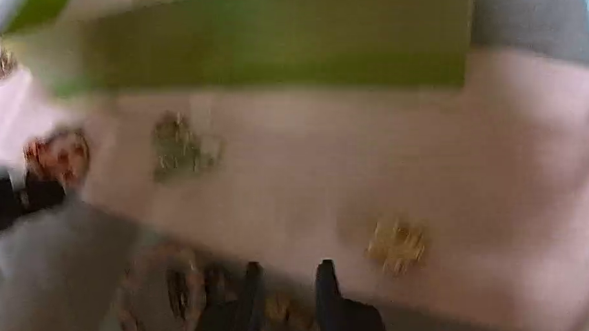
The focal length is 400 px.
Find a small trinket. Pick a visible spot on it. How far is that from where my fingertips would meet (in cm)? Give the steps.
Where the fingertips would meet: pixel (291, 283), depth ≈ 12.9 cm
Small trinket: pixel (397, 246), depth ≈ 15.2 cm
Ahead = object depth - fingertip depth = 15.2 - 12.9 = 2.3 cm
Right of the fingertips ≈ 4.2 cm
Down from the fingertips ≈ -0.8 cm
Straight-line distance = √(ahead² + right² + down²) = √(2.3² + 4.2² + (-0.8)²) = 4.9 cm
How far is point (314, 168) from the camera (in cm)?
17.7
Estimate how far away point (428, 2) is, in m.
0.126
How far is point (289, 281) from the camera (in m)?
0.160
